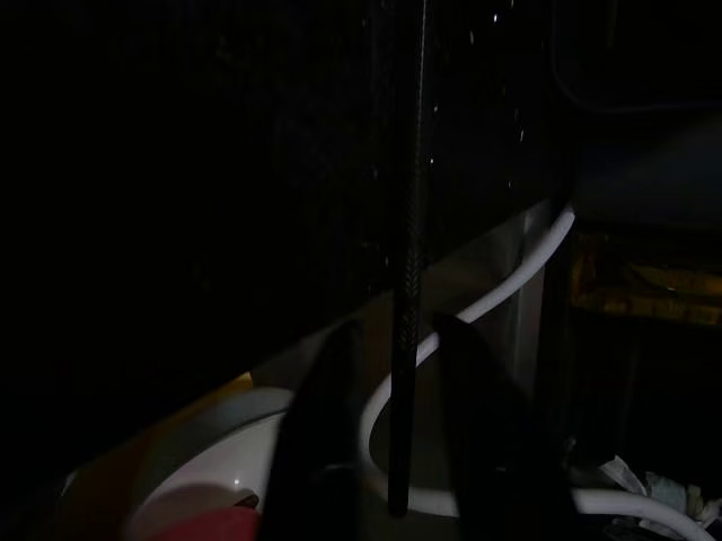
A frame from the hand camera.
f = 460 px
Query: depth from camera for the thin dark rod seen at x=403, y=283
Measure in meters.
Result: 0.101 m.
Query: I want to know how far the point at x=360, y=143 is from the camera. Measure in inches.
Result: 4.3 in.
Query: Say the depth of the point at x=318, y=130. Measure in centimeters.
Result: 10.8 cm.
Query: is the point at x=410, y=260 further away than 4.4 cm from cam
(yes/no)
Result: Yes.
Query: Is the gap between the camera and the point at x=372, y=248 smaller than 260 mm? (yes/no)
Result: Yes.
